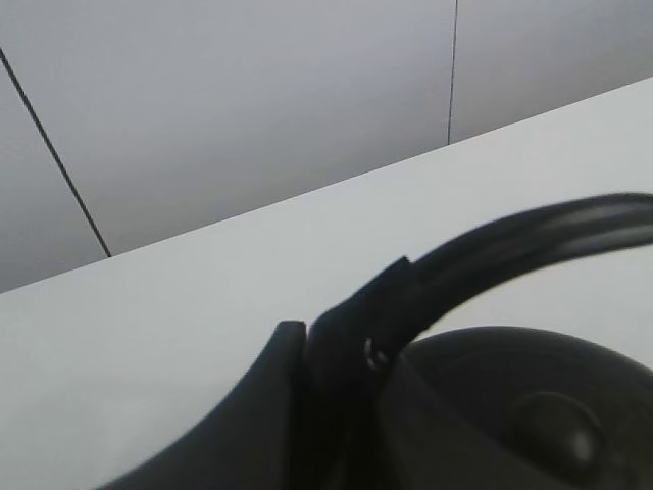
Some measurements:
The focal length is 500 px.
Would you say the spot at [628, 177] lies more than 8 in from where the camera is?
Yes
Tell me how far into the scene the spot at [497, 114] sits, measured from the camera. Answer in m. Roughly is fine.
It's 0.60 m away.
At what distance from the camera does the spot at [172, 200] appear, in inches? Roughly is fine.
About 19 in from the camera.
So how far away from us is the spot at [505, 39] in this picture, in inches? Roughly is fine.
Roughly 21 in from the viewpoint.
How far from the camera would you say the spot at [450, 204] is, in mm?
It's 418 mm away.
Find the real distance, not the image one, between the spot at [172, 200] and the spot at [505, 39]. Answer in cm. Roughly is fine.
roughly 39 cm
